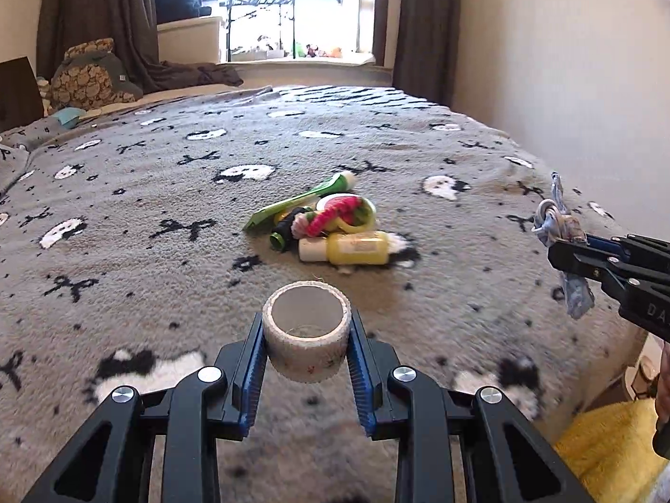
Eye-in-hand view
The longest measurement of the yellow bottle is around 0.081 meters.
Width-wise, the yellow bottle comes in at 0.028 meters.
Looking through the camera, the white tape roll is about 0.117 meters away.
Side to side, the width of the white tape roll is about 0.029 meters.
The Euclidean distance from the white tape roll seen at (306,316) to the grey patterned bedspread seen at (92,258) measures 0.299 meters.
